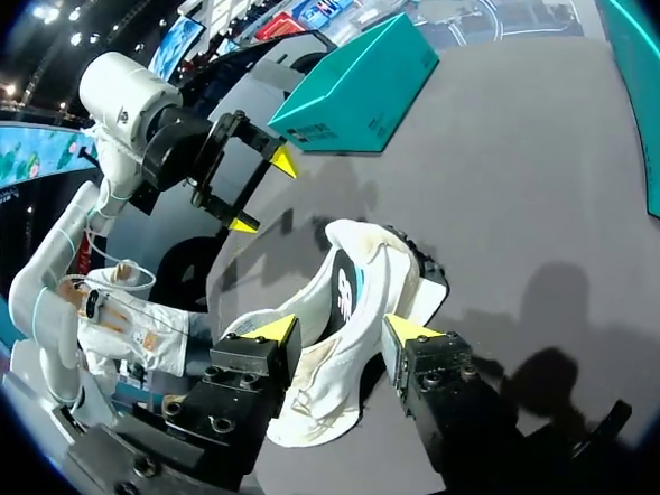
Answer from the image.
depth reading for the point at x=253, y=131	226 millimeters.
nearer to lens (the point at x=166, y=208 / the point at x=493, y=180)	The point at x=493, y=180.
camera-to-point at x=263, y=343 distance	89 millimeters.
lens-to-point at x=288, y=55 distance	2023 millimeters.
estimated depth of the point at x=461, y=237	219 millimeters.
